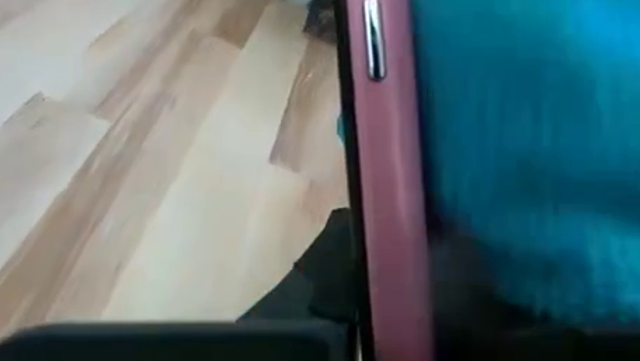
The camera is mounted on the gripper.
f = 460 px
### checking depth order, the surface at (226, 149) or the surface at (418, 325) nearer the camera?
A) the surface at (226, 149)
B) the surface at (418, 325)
B)

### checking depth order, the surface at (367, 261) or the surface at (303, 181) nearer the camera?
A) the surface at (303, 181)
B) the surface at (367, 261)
B)

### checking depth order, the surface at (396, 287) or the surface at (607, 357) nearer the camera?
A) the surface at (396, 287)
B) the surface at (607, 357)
B)

